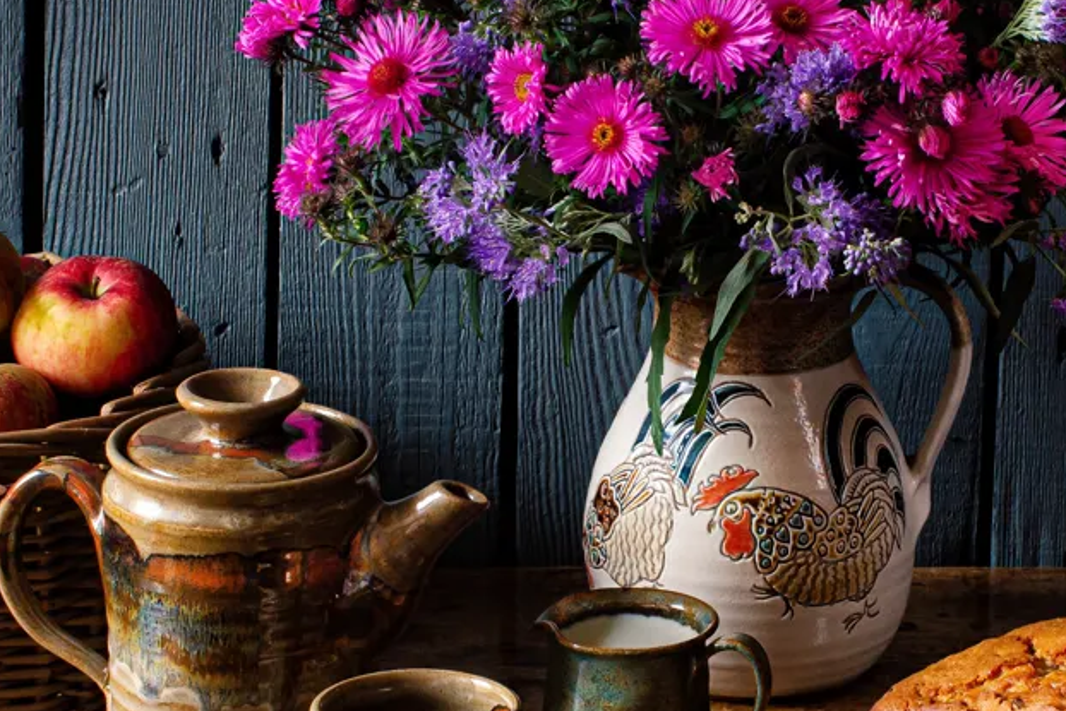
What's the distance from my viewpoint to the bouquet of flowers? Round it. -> 4 feet.
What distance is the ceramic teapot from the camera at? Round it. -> 4 feet.
